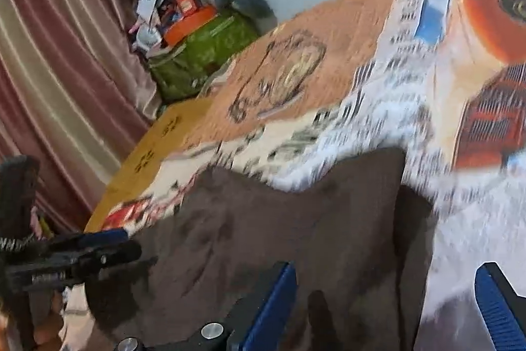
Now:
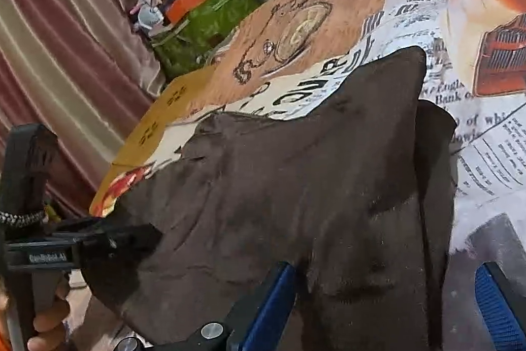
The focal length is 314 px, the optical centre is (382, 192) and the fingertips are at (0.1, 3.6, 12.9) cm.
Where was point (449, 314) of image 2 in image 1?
out of view
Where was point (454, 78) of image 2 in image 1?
[436, 148]
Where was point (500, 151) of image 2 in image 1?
[471, 230]
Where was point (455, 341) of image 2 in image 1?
out of view
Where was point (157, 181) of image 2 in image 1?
[158, 230]
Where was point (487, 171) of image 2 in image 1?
[458, 249]
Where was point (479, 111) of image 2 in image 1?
[456, 185]
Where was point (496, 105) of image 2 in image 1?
[472, 180]
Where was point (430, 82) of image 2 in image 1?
[413, 153]
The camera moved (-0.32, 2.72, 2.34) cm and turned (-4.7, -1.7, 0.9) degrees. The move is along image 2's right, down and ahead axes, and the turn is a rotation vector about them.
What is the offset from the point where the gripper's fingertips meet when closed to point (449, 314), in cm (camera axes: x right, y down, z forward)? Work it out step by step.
In image 1: out of view, so can't triangulate
Depth ≈ 12.1 cm
Right of the camera ≈ 2.7 cm
Down from the camera ≈ 5.1 cm
From the fingertips = (right, down, depth) − fingertips = (2.7, 5.1, 12.1) − (0.1, 3.6, 12.9) = (2.6, 1.5, -0.8) cm
Between the fingers? maybe
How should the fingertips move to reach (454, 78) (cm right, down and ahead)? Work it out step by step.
In image 1: (436, 148)
Lens distortion: too large to triangulate
Depth ≈ 19.6 cm
Right of the camera ≈ 4.8 cm
Down from the camera ≈ -7.5 cm
From the fingertips = (right, down, depth) − fingertips = (4.8, -7.5, 19.6) − (0.1, 3.6, 12.9) = (4.7, -11.1, 6.7) cm
Between the fingers? no
